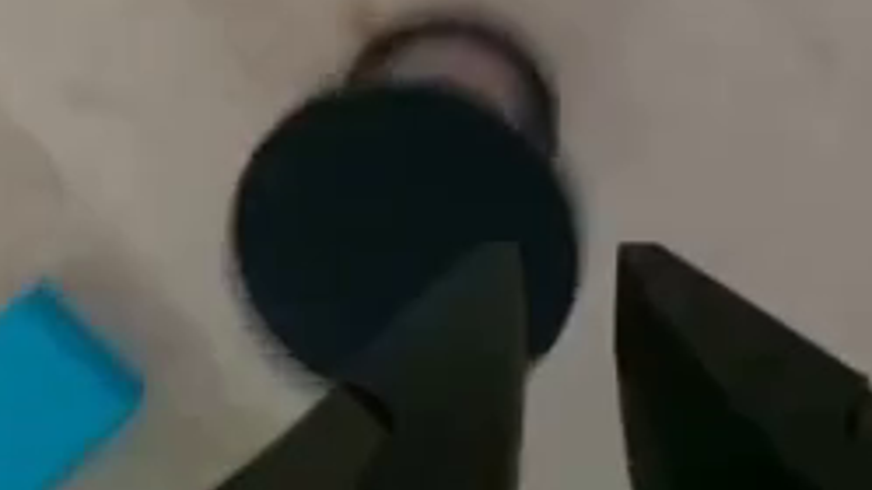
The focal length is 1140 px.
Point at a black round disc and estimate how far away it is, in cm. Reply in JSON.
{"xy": [390, 180], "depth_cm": 15.1}
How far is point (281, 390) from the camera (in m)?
0.261
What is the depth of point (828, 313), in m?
0.253
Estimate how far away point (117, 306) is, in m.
0.260
